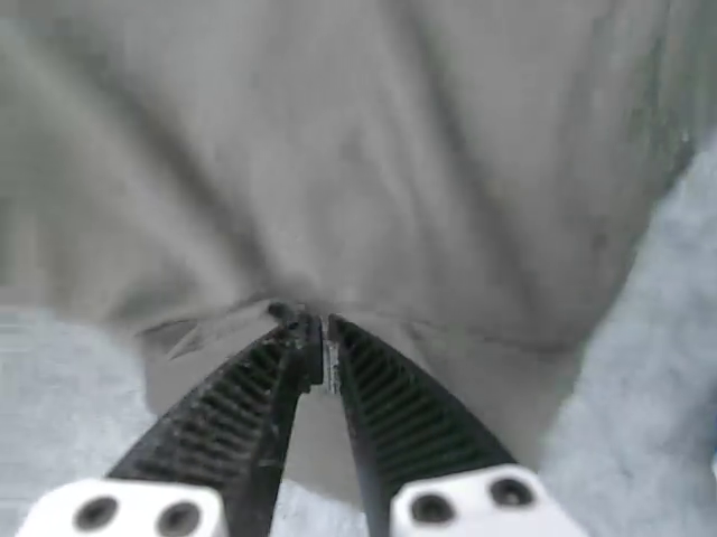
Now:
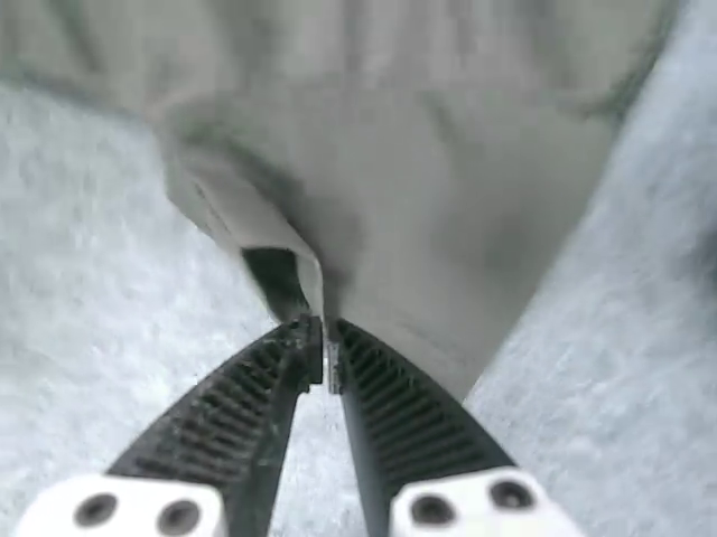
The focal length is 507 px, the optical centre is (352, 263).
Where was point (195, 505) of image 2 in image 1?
on the gripper
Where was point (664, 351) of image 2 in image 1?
[645, 520]
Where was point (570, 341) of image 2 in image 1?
hidden
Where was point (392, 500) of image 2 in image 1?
on the gripper
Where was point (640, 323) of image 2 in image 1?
[621, 497]
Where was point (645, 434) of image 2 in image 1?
out of view
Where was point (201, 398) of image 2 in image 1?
on the gripper
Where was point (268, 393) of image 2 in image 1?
on the gripper
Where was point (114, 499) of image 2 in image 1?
on the gripper
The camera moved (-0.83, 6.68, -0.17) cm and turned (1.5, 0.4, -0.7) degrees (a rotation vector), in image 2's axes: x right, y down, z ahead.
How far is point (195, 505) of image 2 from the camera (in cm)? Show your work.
Match in image 1: it moves with the camera, so can't triangulate
Depth by eye ≈ 7.3 cm
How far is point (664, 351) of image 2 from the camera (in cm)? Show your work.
Match in image 1: (645, 520)
Lens distortion: small
With the camera's turn undone = (645, 520) rotated by (-1.5, -0.4, 0.7) degrees = (641, 539)
Shift in y = 539 - 351 = 188 px
Pixels from centre = 539 - 263 = 276 px
Depth = (focal length · move down - pixels from centre · move ahead) / shift = (507 · 6.68 - 276 · (-0.17)) / 188 = (3386.76 - (-46.92)) / 188 = 3433.68 / 188 = 18.3 cm
